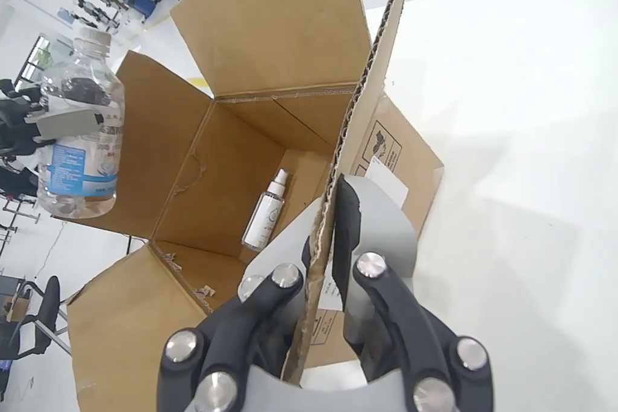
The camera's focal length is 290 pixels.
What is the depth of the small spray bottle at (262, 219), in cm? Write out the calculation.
Real size ~ 13.1 cm
Opposite edges: (251, 248), (283, 169)
Apparent size = sqrt((283 - 251)**2 + (248 - 169)**2) = 85 px
Distance = focal length * real size / apparent size = 290 * 13.1 / 85 = 44.7 cm
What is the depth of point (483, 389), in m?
0.06
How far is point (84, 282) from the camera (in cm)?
257.0
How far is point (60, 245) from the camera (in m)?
3.42
